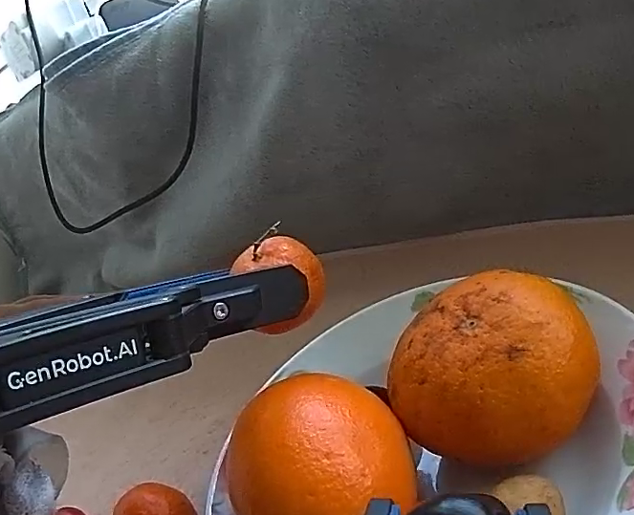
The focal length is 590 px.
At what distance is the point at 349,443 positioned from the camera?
0.17 meters

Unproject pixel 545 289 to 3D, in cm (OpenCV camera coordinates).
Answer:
(7.5, 0.9, 18.4)

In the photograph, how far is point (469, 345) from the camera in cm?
17.9

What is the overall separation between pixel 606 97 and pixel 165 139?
0.26 m

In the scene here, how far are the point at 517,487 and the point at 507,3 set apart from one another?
19.8 cm

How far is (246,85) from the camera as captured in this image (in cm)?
31.7

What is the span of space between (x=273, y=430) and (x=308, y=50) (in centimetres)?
18.7

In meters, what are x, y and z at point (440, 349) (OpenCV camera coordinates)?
(0.039, 0.029, 0.184)

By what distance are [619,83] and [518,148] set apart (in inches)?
2.32

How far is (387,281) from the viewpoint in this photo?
321 millimetres

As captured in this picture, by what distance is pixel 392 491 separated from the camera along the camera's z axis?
0.16 meters

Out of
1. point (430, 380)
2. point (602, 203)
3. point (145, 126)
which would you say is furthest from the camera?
point (145, 126)

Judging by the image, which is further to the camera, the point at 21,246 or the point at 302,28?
the point at 21,246

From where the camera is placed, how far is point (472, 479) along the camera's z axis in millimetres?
192

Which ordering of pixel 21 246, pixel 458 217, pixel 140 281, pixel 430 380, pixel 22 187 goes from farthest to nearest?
1. pixel 21 246
2. pixel 22 187
3. pixel 140 281
4. pixel 458 217
5. pixel 430 380

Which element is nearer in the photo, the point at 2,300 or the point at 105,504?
the point at 105,504

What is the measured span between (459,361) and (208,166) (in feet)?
0.74

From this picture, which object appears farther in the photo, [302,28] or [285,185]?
[285,185]

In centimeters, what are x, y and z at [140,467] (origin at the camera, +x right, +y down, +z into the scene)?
(-10.1, 10.9, 29.9)

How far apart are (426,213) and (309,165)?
68 millimetres

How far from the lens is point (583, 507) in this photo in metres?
0.16

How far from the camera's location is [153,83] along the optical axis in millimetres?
345

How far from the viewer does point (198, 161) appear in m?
0.36
